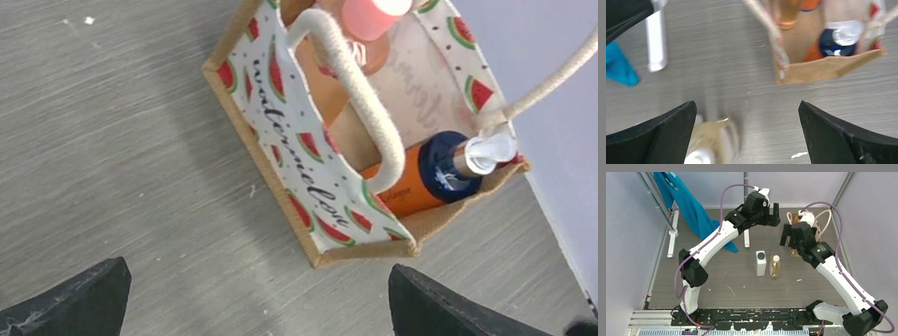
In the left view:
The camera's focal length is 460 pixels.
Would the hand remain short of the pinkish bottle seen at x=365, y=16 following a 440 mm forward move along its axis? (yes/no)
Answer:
No.
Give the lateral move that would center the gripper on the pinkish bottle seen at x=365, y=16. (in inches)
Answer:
2.4 in right or so.
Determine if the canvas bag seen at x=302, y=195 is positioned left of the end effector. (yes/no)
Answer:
No.
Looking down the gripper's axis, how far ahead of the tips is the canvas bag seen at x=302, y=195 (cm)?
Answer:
18.8 cm more.
